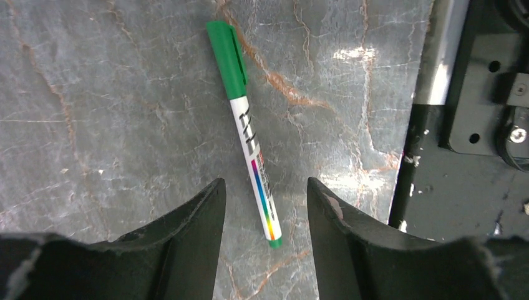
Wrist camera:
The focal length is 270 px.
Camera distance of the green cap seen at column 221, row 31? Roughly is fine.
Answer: 14 cm.
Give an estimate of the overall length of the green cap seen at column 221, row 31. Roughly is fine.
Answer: 4 cm.
